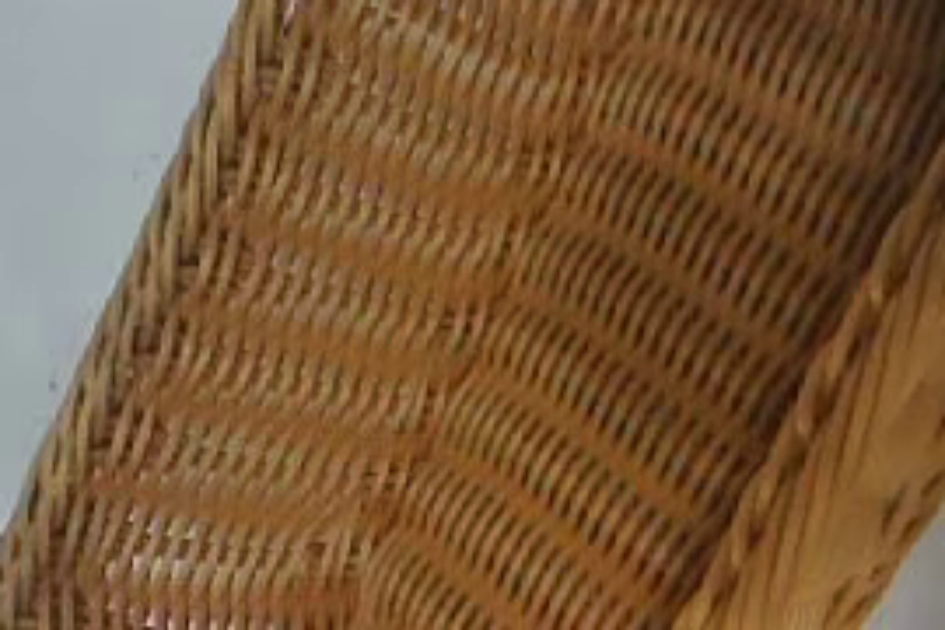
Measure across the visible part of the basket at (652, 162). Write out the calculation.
Actual span ~ 17.6 cm
Opposite edges: (155, 204), (915, 536)
Span in the image = sqrt((915 - 155)**2 + (536 - 204)**2) = 829 px
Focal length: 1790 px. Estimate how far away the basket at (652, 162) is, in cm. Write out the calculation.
Distance = focal length * actual span / span in the image = 1790 * 17.6 / 829 = 38.0 cm
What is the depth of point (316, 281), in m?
0.407
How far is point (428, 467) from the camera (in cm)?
43.3
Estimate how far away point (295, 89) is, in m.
0.371
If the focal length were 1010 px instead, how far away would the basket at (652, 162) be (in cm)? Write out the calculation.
Distance = focal length * actual span / span in the image = 1010 * 17.6 / 829 = 21.4 cm
